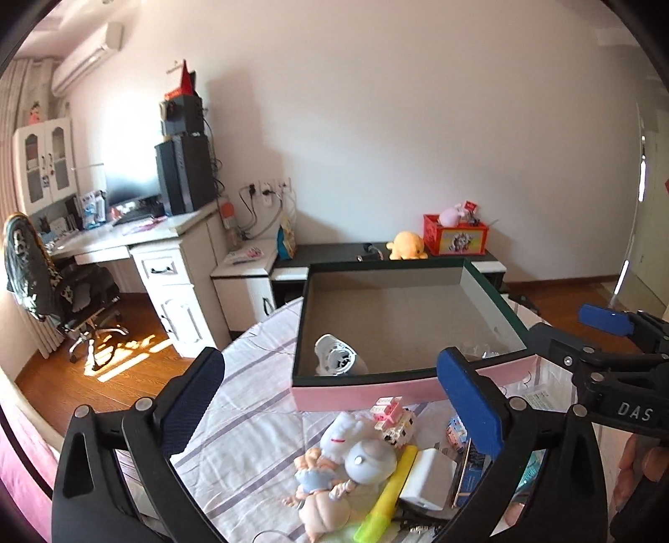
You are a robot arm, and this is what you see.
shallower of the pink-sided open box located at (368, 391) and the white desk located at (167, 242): the pink-sided open box
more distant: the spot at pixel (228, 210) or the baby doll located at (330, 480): the spot at pixel (228, 210)
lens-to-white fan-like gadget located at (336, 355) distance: 26.0 cm
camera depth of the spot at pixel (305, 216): 140.0 cm
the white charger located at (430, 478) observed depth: 14.7 cm
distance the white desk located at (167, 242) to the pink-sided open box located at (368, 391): 100.9 cm
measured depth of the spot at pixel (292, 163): 126.2 cm
